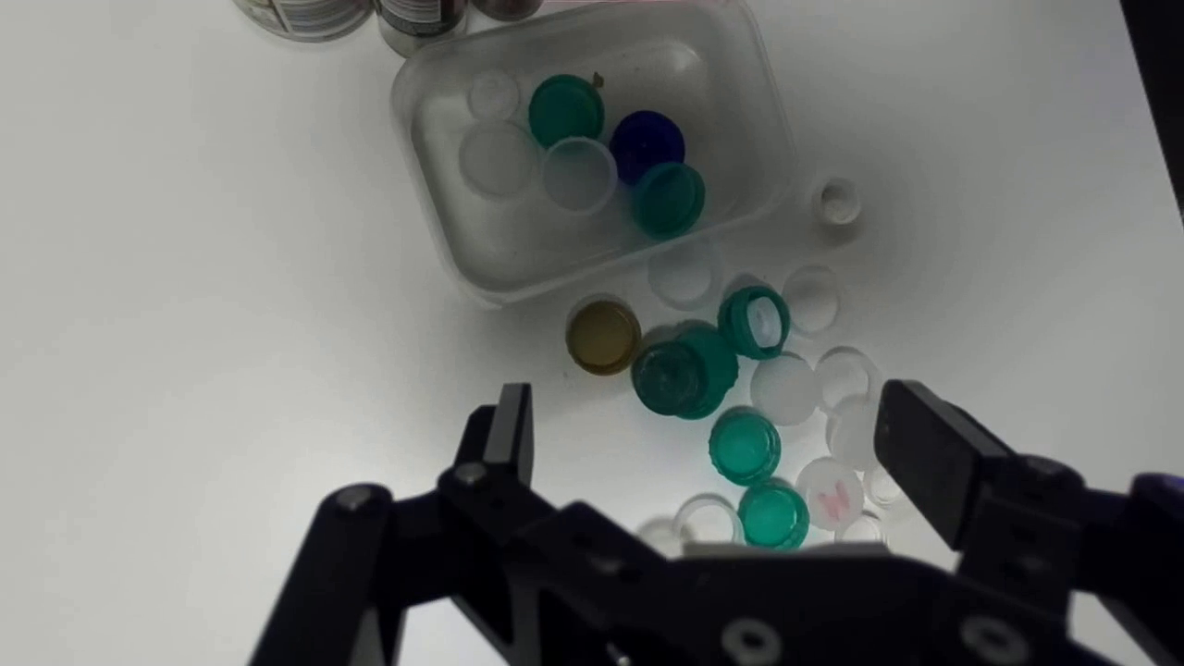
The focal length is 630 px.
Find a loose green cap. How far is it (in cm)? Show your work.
Pixel: (745, 447)
Opposite edges: (717, 420), (771, 474)
Apparent span = sqrt((771 - 717)**2 + (474 - 420)**2) = 76 px
Real span ~ 4.3 cm
Distance = focal length * real span / apparent span = 630 * 4.3 / 76 = 35.6 cm
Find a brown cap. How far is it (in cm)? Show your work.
Pixel: (604, 337)
Opposite edges: (574, 362), (632, 311)
Apparent span = sqrt((632 - 574)**2 + (362 - 311)**2) = 77 px
Real span ~ 4.2 cm
Distance = focal length * real span / apparent span = 630 * 4.2 / 77 = 34.4 cm
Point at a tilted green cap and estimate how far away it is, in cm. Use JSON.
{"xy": [763, 320], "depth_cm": 34.5}
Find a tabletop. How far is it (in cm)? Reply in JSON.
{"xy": [232, 370], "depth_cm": 30.7}
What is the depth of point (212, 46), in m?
0.305
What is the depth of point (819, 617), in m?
0.080
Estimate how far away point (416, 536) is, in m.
0.108
